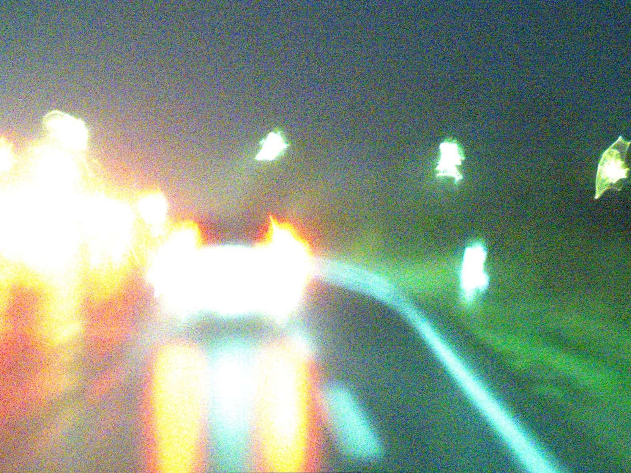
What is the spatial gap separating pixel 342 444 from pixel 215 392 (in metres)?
7.17

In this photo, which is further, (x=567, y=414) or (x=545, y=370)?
(x=545, y=370)

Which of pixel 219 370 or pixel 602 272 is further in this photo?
pixel 602 272

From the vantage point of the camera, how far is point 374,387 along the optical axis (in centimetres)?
1134

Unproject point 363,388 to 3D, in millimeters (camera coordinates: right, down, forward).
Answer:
(397, 1247, 11155)

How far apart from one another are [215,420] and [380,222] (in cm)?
3355

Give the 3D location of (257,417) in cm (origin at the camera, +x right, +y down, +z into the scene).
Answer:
(-68, 209, 1571)

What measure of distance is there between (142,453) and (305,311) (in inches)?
294

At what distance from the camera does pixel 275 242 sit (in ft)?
52.4

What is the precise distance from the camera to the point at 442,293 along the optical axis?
81.3 ft

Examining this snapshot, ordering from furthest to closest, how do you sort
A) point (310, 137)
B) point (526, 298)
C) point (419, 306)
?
1. point (310, 137)
2. point (526, 298)
3. point (419, 306)

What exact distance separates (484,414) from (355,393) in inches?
50.7

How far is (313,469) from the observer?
7.95 m

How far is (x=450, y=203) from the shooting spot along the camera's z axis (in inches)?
1708

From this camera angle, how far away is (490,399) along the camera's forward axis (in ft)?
36.3

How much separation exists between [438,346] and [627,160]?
52.4 ft

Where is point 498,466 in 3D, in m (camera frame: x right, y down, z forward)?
(1.08, 1.35, 7.99)

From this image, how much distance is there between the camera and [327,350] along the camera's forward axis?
1469 cm

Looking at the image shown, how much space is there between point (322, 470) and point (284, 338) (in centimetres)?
777

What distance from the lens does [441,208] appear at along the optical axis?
146 feet

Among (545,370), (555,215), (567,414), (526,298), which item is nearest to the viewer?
(567,414)

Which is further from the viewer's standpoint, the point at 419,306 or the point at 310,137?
the point at 310,137

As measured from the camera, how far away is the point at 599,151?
98.9 feet
